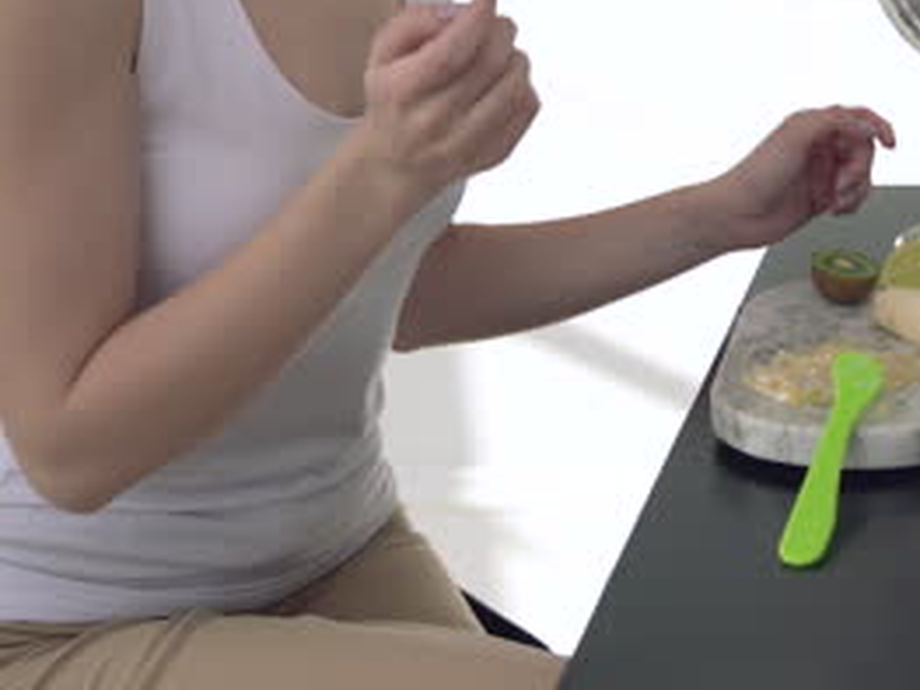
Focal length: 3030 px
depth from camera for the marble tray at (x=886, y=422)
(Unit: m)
1.476 m

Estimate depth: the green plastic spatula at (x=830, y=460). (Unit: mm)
1433 mm

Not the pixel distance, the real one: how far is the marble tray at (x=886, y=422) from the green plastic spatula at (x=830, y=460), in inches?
2.1 in

